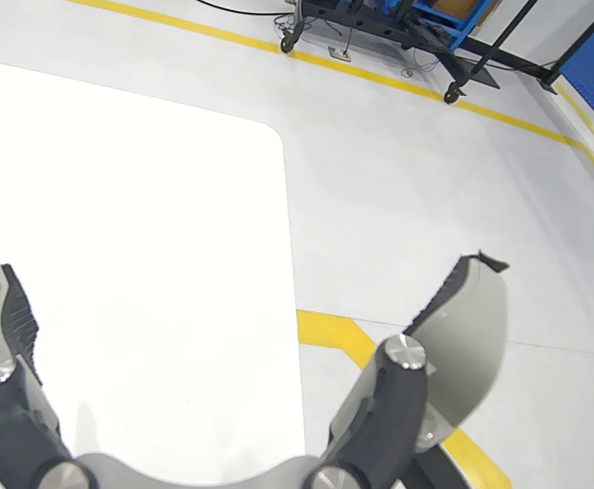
- Can you tell me which is farther away, the point at <7, 119> or the point at <329, 206>?
- the point at <329, 206>
- Quick one: depth of the point at <100, 137>? (in m)
- approximately 0.33m
- How far is the point at <553, 261> located from the point at <593, 340>? (in m)
- approximately 0.34m
- From this vantage point, how far off is the point at <553, 261>? (in m)
- approximately 1.74m
